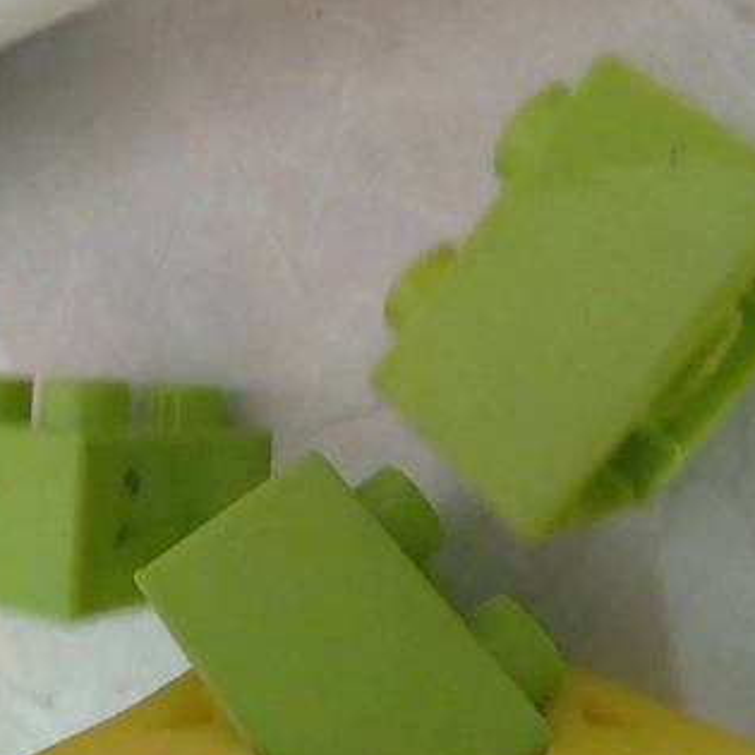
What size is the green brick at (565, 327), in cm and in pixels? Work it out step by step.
Real size ≈ 3.1 cm
Edge pixels: (451, 462), (732, 134)
Size in pixels = √((732 − 451)² + (462 − 134)²) = 432 px
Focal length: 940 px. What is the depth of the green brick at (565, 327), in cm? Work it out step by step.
Distance = focal length × real size ÷ size in pixels = 940 × 3.1 ÷ 432 = 6.7 cm
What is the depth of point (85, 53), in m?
0.139
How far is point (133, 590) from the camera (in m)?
0.097
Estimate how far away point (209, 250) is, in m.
0.126
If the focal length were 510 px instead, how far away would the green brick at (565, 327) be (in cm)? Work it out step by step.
Distance = focal length × real size ÷ size in pixels = 510 × 3.1 ÷ 432 = 3.7 cm
